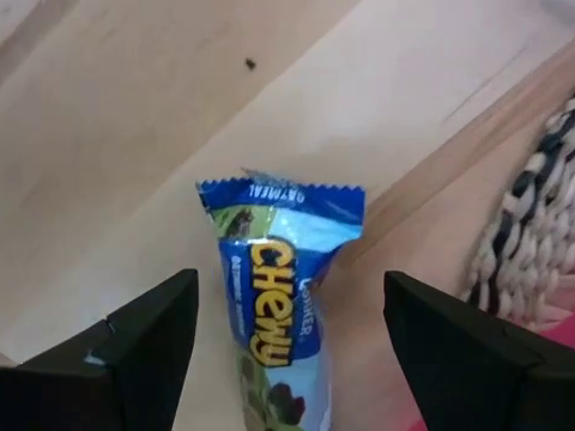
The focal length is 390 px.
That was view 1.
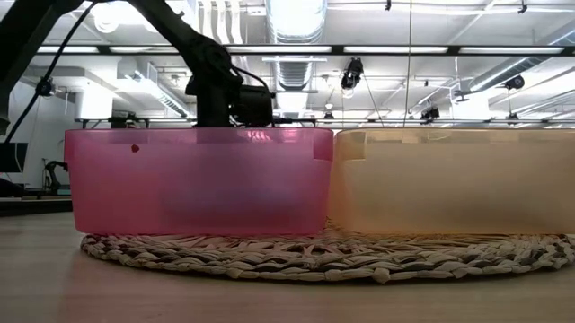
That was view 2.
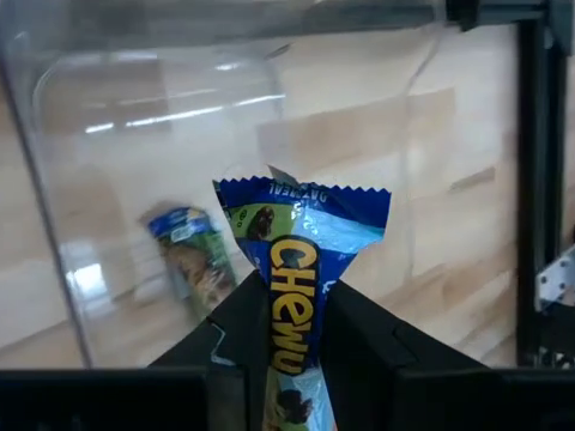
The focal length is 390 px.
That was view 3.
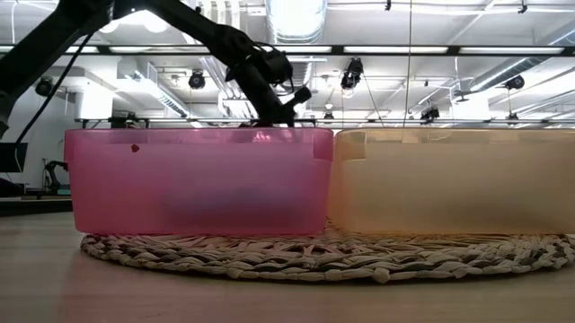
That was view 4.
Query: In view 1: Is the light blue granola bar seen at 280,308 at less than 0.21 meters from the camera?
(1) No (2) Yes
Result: (2)
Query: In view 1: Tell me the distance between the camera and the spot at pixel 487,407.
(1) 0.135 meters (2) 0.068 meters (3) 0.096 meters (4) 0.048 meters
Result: (2)
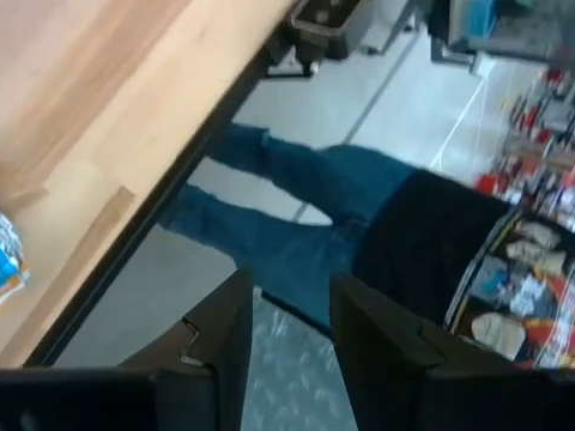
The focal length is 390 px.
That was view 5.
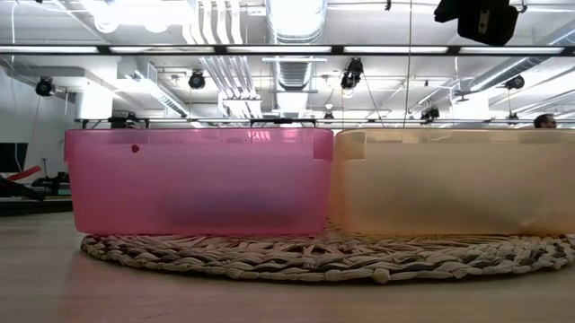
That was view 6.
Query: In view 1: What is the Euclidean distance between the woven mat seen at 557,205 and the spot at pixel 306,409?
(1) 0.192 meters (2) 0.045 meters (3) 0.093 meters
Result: (3)
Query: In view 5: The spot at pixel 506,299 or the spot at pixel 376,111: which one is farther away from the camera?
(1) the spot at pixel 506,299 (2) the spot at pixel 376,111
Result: (2)
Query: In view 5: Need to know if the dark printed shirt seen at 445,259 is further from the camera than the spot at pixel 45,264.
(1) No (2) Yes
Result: (2)
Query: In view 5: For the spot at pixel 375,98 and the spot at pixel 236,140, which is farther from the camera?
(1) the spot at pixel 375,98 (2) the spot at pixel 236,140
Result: (1)
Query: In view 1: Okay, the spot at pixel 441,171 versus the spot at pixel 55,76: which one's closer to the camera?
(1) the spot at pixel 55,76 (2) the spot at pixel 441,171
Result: (1)
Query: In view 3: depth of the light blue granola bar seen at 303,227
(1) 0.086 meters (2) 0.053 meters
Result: (1)
